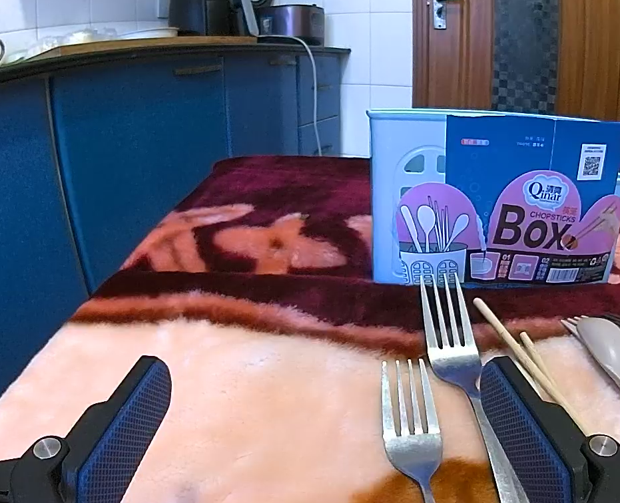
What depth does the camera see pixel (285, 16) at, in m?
1.288 metres
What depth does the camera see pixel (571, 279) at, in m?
0.242 metres
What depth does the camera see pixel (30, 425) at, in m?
0.152 metres
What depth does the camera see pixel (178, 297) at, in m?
0.252 metres
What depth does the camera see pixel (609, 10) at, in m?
0.986 metres
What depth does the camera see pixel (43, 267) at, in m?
0.566 metres
